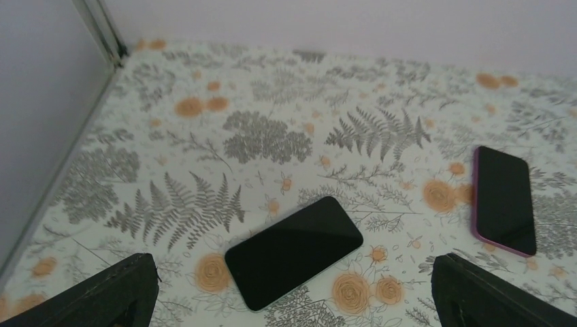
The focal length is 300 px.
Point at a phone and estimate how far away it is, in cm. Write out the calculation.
Position in the image: (275, 260)
Opposite edges: (236, 284), (349, 219)
Size in pixels = √((349 − 236)² + (284 − 219)²) = 130 px
Physical size ≈ 14.3 cm
Depth = focal length × physical size / size in pixels = 300 × 14.3 / 130 = 33.0 cm
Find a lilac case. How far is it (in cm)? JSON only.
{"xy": [475, 156], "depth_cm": 40.8}
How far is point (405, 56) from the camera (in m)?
0.511
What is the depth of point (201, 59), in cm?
48.5
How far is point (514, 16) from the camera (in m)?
0.435
